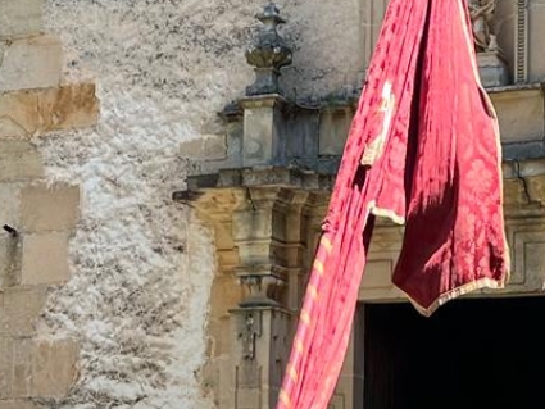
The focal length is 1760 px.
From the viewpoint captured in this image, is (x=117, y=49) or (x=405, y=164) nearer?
(x=405, y=164)

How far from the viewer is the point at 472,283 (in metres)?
5.91

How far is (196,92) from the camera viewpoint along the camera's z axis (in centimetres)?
1033

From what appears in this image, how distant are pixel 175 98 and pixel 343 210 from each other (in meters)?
4.95

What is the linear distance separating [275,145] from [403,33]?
384 cm

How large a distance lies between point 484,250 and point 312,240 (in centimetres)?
403

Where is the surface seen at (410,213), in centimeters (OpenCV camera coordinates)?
(48, 3, 604)

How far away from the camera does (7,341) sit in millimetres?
10541

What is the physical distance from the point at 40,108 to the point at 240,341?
6.82 ft

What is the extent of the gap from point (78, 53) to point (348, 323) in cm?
559

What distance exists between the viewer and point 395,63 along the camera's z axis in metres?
5.90

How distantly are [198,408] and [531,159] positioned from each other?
2388mm

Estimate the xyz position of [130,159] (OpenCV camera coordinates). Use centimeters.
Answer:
(-84, -26, 1041)

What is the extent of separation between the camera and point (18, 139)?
1080 cm

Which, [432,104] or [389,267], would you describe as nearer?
[432,104]

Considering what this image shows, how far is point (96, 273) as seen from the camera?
407 inches

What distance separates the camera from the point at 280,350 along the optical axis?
9.79 m

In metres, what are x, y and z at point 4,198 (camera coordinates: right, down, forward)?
(-1.63, -0.04, 10.78)

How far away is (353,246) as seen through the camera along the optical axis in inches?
214

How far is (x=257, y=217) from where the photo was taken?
976cm

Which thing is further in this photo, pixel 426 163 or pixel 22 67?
pixel 22 67
